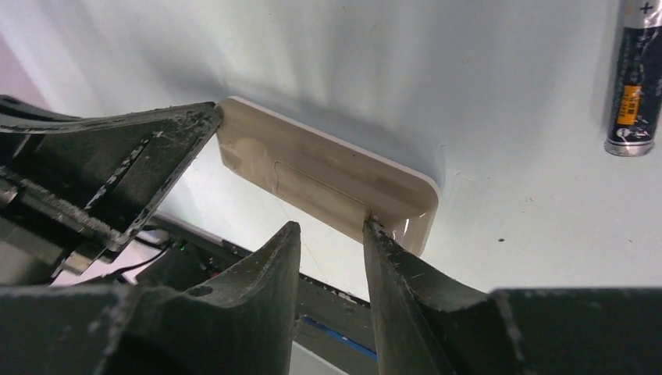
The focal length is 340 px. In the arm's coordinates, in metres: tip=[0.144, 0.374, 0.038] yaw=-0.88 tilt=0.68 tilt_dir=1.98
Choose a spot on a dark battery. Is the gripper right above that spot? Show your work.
Dark battery: pixel (638, 87)
Where the gripper would land: (345, 215)
Offset right in the image ≈ 0.074 m
Offset up in the image ≈ 0.076 m
Image right, in the arm's axes = (cos(yaw), sin(yaw)) = (cos(-0.88), sin(-0.88)) = (0.637, -0.771)
Image up, in the arm's axes = (-sin(yaw), cos(yaw)) = (0.771, 0.637)
Move = offset right × image right + offset up × image up = 0.074 × (0.637, -0.771) + 0.076 × (0.771, 0.637) = (0.106, -0.009) m
Goal = tip + move = (0.144, 0.374) + (0.106, -0.009) = (0.250, 0.365) m
Distance to move = √(0.106² + (-0.009)²) = 0.106 m
Lined up (within 0.02 m)? 0.106 ≥ 0.02, so no
